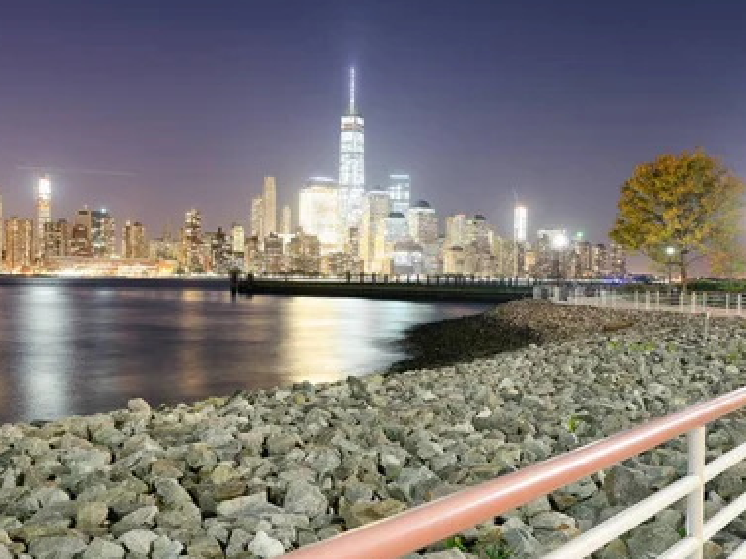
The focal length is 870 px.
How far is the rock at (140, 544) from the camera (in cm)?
643.4
